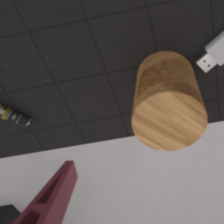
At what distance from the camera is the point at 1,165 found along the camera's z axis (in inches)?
53.48

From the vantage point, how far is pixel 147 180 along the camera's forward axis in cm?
130.0

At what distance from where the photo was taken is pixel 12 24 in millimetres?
178

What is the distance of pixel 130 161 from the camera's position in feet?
4.014

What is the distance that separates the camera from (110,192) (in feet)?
4.604
